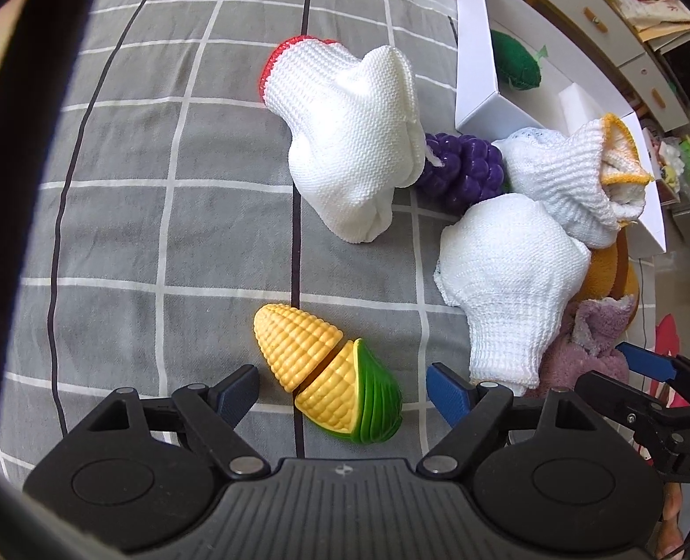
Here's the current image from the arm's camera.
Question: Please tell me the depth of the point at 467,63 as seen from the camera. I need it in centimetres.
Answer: 20.1 cm.

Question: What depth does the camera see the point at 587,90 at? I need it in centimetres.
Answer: 30.2 cm.

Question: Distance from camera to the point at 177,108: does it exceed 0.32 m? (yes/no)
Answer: No.

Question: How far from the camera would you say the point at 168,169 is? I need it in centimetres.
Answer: 14.1 cm.

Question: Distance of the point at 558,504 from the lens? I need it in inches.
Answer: 1.6 in.

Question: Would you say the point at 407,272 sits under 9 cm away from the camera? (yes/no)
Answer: No.

